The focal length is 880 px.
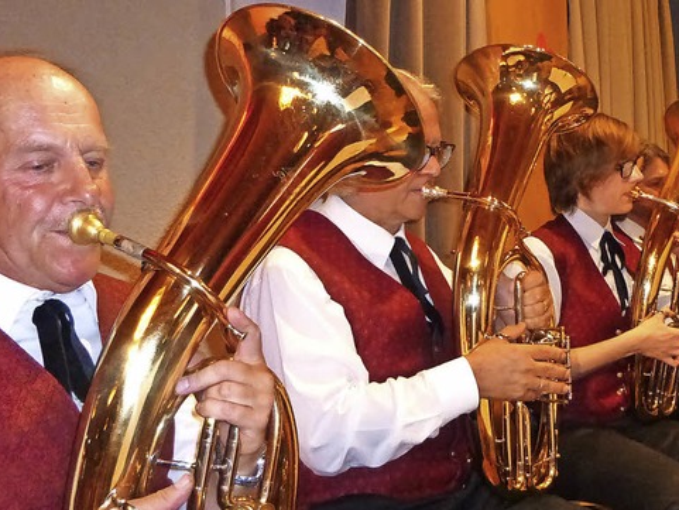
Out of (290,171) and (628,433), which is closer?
(290,171)

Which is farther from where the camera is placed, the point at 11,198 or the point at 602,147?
the point at 602,147

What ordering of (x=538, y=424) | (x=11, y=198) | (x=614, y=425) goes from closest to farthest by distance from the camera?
(x=11, y=198)
(x=538, y=424)
(x=614, y=425)

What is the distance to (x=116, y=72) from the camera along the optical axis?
209 cm

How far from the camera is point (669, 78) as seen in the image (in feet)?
14.9

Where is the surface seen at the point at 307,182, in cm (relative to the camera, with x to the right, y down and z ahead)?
(-4, -9, 110)

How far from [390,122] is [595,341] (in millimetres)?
1217

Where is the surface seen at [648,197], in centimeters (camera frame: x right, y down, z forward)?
(83, -15, 233)

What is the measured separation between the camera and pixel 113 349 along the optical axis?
90cm

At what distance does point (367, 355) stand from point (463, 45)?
4.74ft

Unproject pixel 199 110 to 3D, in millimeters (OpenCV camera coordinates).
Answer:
(-349, -360, 2213)

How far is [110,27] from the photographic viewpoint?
207cm

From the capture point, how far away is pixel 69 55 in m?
2.03

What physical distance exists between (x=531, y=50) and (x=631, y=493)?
39.2 inches

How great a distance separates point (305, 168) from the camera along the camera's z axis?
1101 mm

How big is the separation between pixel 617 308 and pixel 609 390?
0.72ft

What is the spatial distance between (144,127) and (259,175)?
3.90 feet

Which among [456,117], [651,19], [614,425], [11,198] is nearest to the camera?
[11,198]

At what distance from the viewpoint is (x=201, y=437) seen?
3.20 ft

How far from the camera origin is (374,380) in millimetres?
1561

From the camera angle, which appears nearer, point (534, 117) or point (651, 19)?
point (534, 117)

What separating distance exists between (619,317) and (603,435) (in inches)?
14.8

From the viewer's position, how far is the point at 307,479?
1.52 m
